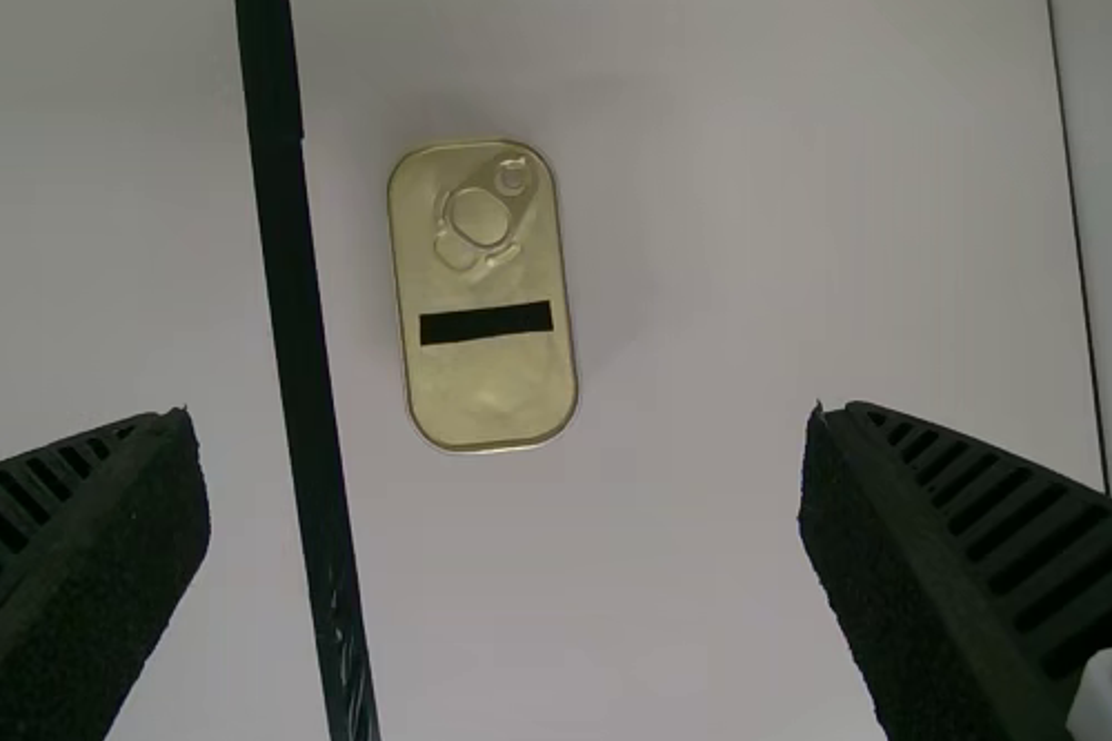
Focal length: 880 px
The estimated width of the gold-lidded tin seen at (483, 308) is 53 millimeters.
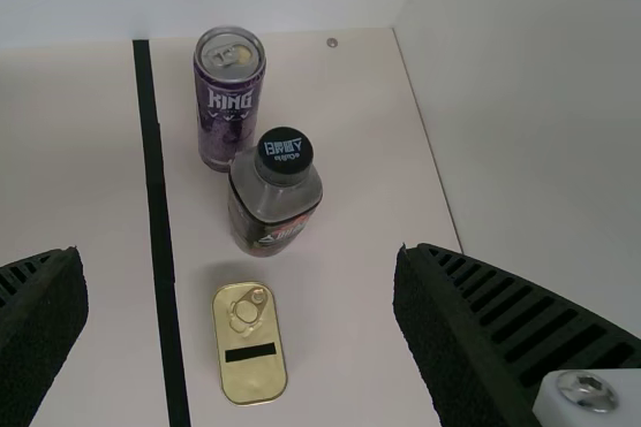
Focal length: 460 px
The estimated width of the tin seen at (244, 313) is 53 millimeters.
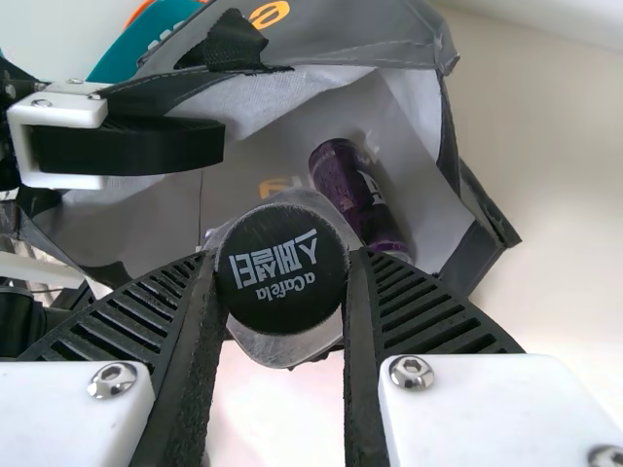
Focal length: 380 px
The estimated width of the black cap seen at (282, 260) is 37 millimeters.
